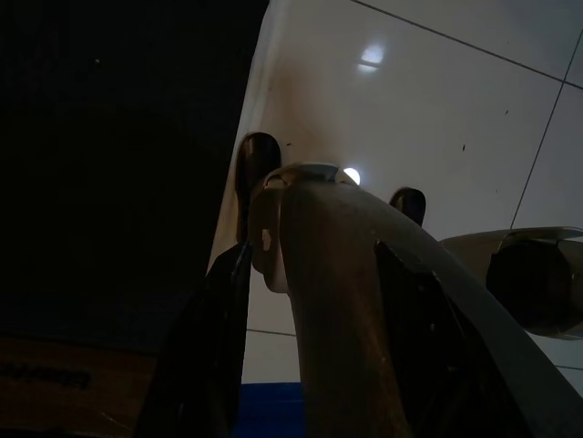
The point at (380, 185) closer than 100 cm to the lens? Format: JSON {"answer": true}
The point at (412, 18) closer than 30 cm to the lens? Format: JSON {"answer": false}
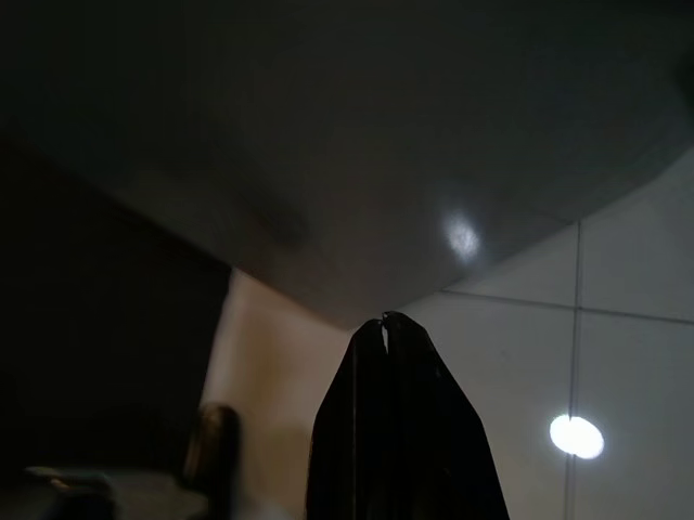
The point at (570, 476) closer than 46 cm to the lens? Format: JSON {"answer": false}
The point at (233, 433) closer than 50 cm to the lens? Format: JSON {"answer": false}
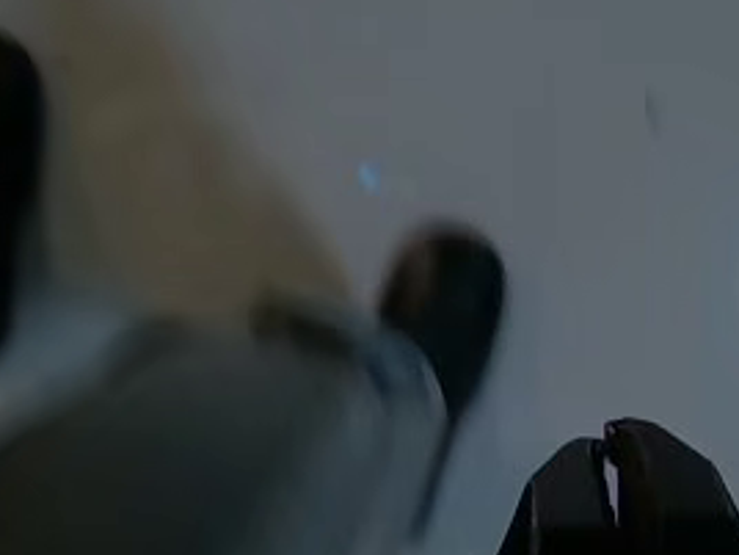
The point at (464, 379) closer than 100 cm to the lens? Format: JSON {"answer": true}
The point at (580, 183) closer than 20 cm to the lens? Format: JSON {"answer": false}
